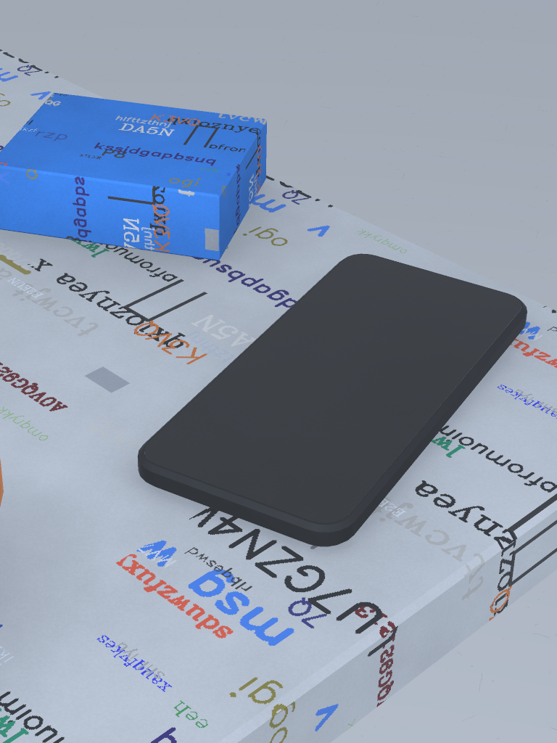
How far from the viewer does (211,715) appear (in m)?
0.398

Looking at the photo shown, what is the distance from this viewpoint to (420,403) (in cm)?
49.8

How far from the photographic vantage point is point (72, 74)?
8.520 feet

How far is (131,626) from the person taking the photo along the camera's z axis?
1.393ft

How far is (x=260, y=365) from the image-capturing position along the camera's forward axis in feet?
1.687

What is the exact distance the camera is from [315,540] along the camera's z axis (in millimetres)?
450

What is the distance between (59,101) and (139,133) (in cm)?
4.3

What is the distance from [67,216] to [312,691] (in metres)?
0.243

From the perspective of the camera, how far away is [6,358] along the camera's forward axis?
20.87 inches

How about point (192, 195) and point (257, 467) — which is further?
point (192, 195)

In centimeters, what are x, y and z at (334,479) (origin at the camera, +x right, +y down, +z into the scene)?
(1.6, 3.1, 46.6)

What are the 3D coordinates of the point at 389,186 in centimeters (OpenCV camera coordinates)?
(15.8, -26.3, 228.9)

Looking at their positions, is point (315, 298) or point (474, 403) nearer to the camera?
point (474, 403)

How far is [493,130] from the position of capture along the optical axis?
2451mm

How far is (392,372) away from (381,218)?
1713mm

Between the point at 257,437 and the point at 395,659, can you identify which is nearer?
the point at 395,659

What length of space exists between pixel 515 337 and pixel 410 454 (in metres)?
0.084
